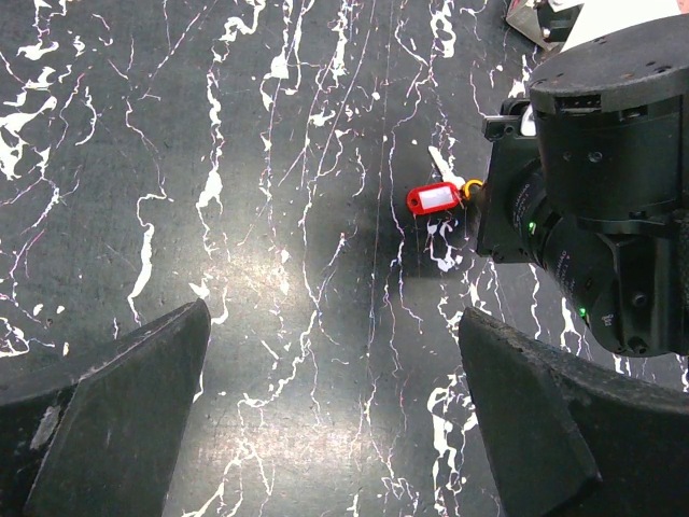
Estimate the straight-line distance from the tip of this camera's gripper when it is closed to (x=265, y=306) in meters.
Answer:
0.153

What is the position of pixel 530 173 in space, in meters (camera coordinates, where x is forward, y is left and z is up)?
(0.233, -0.108, 0.049)

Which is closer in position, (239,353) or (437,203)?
(239,353)

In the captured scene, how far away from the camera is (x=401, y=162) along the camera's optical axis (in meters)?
0.343

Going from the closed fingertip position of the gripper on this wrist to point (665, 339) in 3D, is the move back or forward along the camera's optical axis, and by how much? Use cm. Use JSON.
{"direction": "forward", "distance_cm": 2.3}

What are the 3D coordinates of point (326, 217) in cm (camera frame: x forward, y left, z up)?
(31.7, 0.7, 3.3)

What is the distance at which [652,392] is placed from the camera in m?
0.074

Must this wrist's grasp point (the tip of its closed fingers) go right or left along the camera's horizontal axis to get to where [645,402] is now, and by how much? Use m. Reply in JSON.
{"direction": "right", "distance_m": 0.049}

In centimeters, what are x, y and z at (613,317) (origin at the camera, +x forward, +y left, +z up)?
(18.1, -12.0, -2.4)

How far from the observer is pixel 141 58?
0.287 m

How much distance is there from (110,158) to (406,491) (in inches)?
12.30

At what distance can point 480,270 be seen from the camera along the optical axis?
1.167 ft

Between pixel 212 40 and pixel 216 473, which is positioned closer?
pixel 216 473

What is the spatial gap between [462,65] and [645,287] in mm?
278

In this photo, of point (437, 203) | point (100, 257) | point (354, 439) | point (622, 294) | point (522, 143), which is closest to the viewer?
point (622, 294)

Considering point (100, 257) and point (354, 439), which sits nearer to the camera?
point (100, 257)

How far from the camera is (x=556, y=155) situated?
0.570ft

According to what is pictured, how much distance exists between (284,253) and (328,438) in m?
0.135

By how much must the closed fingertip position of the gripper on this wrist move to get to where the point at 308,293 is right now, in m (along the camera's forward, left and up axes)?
(0.156, 0.019, -0.004)

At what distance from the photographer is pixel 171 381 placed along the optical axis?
11.6cm

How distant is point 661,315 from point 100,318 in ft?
0.963

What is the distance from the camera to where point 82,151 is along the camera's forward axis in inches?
10.56

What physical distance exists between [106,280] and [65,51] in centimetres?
15.3

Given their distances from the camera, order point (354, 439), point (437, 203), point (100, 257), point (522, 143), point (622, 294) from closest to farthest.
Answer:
point (622, 294) → point (522, 143) → point (100, 257) → point (354, 439) → point (437, 203)

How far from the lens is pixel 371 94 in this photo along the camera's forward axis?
0.342 meters

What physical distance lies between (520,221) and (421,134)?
0.147m

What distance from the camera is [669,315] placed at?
0.168 m
